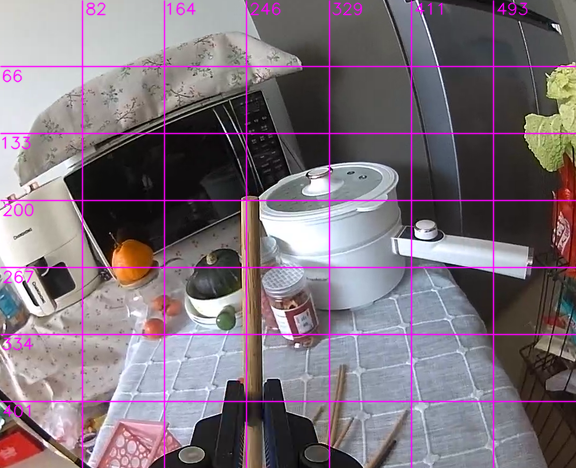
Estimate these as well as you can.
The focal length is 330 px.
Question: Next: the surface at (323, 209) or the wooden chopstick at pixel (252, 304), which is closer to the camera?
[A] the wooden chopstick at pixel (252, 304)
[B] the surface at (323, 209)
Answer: [A]

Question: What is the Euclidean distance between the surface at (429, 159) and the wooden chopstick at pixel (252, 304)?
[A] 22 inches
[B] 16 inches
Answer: [A]

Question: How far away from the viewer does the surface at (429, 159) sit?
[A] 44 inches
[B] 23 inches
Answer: [B]

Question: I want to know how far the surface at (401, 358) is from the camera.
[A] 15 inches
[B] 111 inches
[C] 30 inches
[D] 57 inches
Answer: [A]

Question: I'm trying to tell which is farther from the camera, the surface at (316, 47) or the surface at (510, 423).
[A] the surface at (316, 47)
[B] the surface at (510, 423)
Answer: [A]

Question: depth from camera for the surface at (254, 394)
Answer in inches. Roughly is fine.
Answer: 4 inches

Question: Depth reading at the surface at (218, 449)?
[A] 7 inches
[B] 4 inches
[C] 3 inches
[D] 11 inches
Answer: [C]

